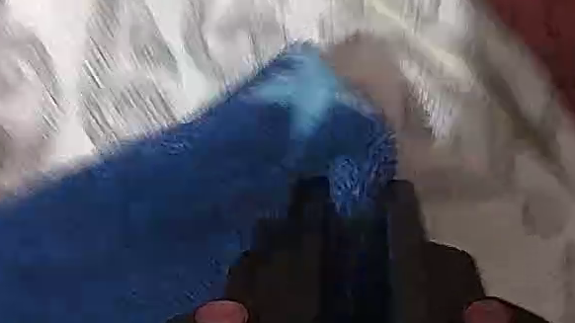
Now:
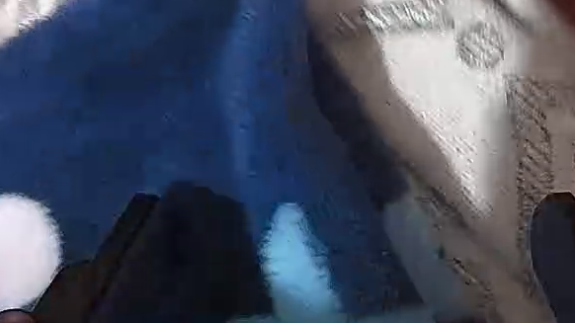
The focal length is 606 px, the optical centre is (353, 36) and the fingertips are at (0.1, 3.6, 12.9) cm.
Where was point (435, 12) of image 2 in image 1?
[502, 180]
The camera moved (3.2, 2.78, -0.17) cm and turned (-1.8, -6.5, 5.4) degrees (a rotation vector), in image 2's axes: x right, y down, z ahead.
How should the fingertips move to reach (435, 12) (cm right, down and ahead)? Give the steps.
Same point in image 1: (502, 180)
Lens distortion: small
Without the rotation = (502, 180) rotated by (1.8, 6.5, -5.4) degrees = (589, 147)
Disparity in x = 589 - 435 = 154 px
Pixels from centre = 589 - 353 = 236 px
Depth = (focal length * move right - pixels from centre * move ahead) / disparity = (606 * 3.2 - 236 * (-0.17)) / 154 = (1939.2 - (-40.12)) / 154 = 1979.32 / 154 = 12.9 cm
Right of the camera = (x - centre x) * depth / focal length = (435 - 353) * 12.9 / 606 = 1.7 cm
Down from the camera = (y - centre y) * depth / focal length = (12 - 36) * 12.9 / 606 = -0.5 cm
Offset = (right, down, depth) - fingertips = (1.7, -0.5, 12.9) - (0.1, 3.6, 12.9) = (1.6, -4.1, 0.0) cm
Between the fingers? no
